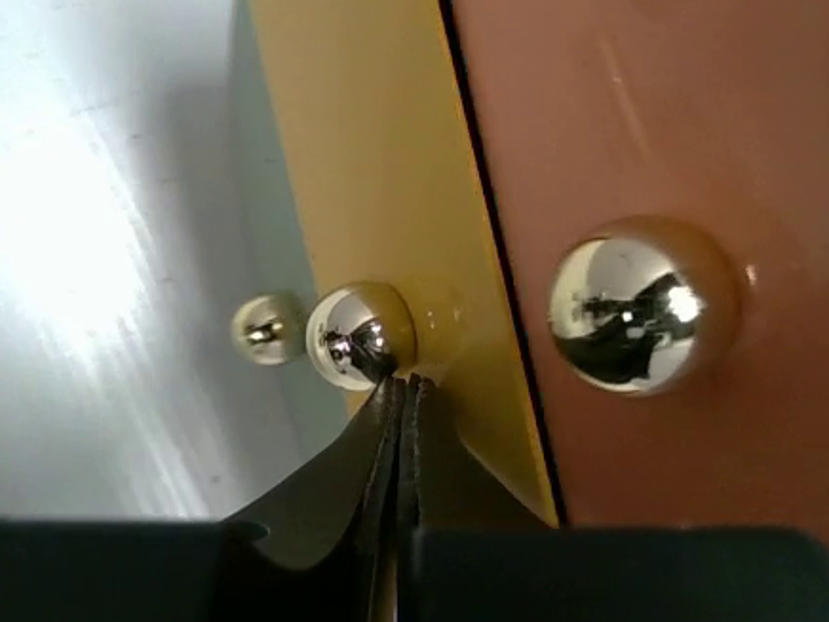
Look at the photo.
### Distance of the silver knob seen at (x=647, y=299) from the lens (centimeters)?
8.8 centimeters

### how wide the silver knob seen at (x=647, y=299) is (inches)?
0.9 inches

